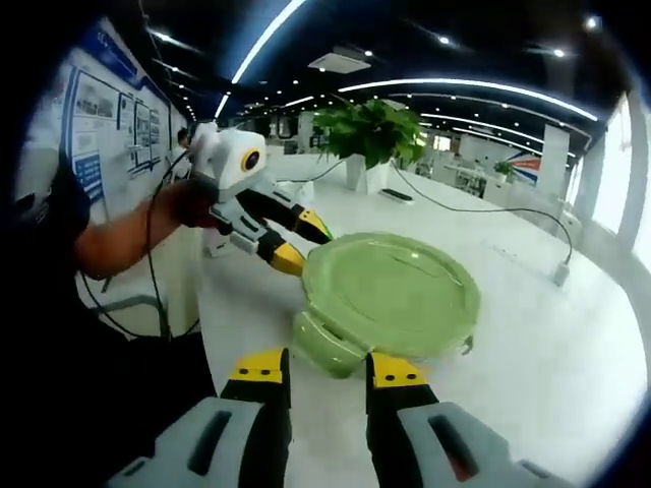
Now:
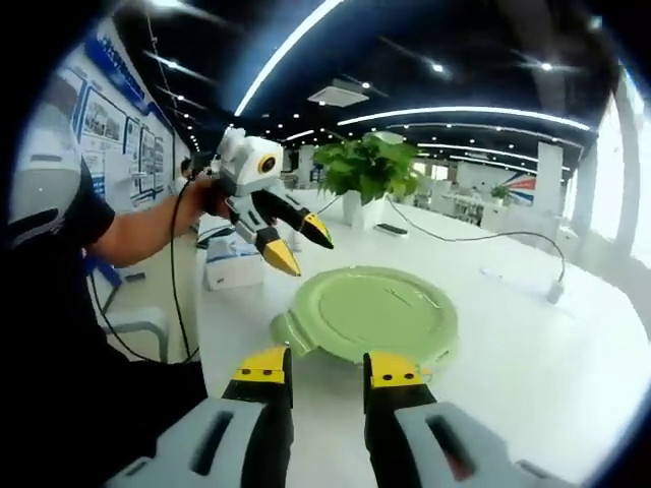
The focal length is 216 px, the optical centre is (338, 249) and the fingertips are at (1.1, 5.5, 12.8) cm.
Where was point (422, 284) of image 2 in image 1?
[441, 256]
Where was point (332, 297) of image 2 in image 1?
[346, 266]
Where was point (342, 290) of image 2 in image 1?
[358, 258]
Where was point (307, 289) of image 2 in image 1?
[318, 258]
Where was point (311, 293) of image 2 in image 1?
[322, 259]
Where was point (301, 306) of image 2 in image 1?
[311, 278]
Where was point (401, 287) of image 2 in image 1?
[418, 257]
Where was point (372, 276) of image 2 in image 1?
[388, 243]
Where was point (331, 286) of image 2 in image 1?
[345, 254]
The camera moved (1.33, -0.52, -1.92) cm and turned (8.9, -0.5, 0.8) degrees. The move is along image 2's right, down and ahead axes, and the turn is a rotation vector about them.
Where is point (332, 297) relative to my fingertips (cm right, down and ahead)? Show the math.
Same point in image 1: (346, 266)
Lens distortion: too large to triangulate
Estimated depth ≈ 21.1 cm
Right of the camera = (x - centre x) × depth / focal length = (332 - 338) × 21.1 / 216 = -0.6 cm
Down from the camera = (y - centre y) × depth / focal length = (297 - 249) × 21.1 / 216 = 4.7 cm
From the fingertips = (right, down, depth) - fingertips = (-0.6, 4.7, 21.1) - (1.1, 5.5, 12.8) = (-1.7, -0.8, 8.3) cm
If I closed now, would that point be between the fingertips? no
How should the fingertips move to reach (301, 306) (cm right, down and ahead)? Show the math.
Same point in image 1: (311, 278)
Lens distortion: small
Without the rotation = (311, 278) rotated by (-8.9, 0.5, -0.8) degrees = (313, 314)
Shift in x = 313 - 301 = 12 px
Pixels from centre = 313 - 338 = -25 px
Depth = (focal length × move right - pixels from centre × move ahead) / shift = (216 × 1.33 - (-25) × (-1.92)) / 12 = (287.28 - 48) / 12 = 239.28 / 12 = 19.9 cm
Right of the camera ≈ -3.5 cm
Down from the camera ≈ 5.4 cm
From the fingertips = (right, down, depth) - fingertips = (-3.5, 5.4, 19.9) - (1.1, 5.5, 12.8) = (-4.6, -0.1, 7.1) cm
If I closed now, would that point be between the fingertips? no
